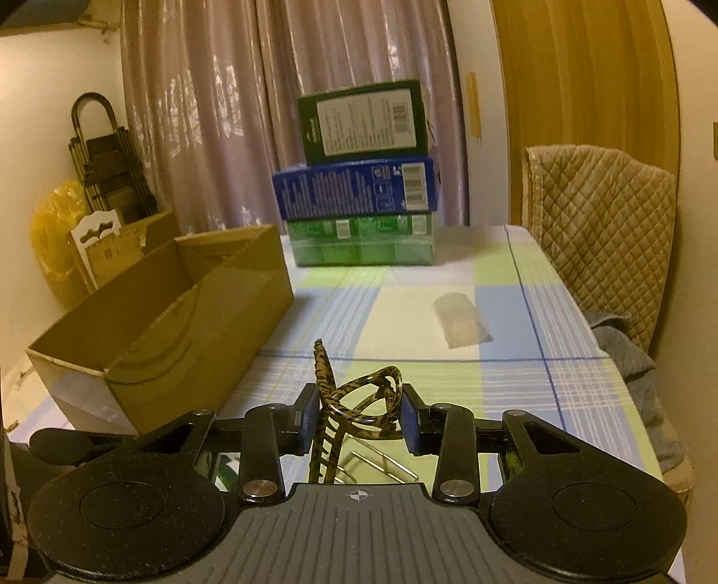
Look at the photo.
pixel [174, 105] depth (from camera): 143 cm
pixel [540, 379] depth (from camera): 31 cm
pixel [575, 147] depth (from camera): 54 cm
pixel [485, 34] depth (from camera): 56 cm
